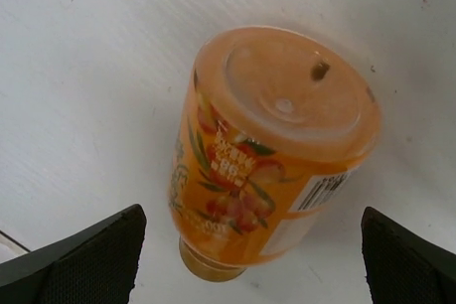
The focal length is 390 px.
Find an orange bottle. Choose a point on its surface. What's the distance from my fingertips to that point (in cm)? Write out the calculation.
Where the fingertips would meet: pixel (251, 213), depth ≈ 14.9 cm
Orange bottle: pixel (268, 143), depth ≈ 10.4 cm
Forward = object depth - fingertip depth = 10.4 - 14.9 = -4.5 cm
Right of the fingertips ≈ 0.6 cm
Down from the fingertips ≈ -2.4 cm
Straight-line distance = sqrt(forward^2 + right^2 + down^2) = sqrt((-4.5)^2 + 0.6^2 + (-2.4)^2) = 5.1 cm
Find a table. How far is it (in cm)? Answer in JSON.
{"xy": [71, 46], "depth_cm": 18.3}
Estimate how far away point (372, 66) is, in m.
0.16
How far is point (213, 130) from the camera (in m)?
0.11
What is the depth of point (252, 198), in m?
0.12
